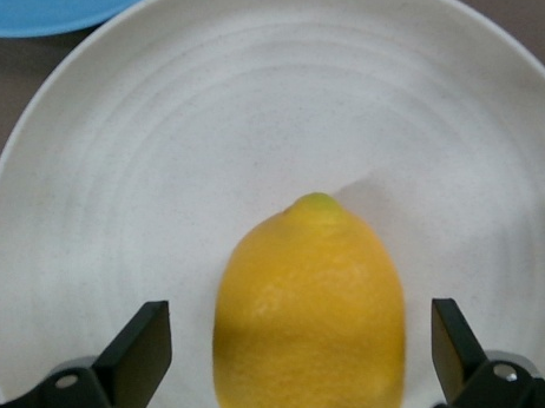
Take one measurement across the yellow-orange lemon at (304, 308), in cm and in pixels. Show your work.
Real span ≈ 5.8 cm
Opposite edges: (215, 308), (404, 308)
Apparent span = 404 − 215 = 189 px
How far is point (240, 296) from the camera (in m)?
0.133
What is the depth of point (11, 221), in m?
0.155
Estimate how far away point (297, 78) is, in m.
0.171
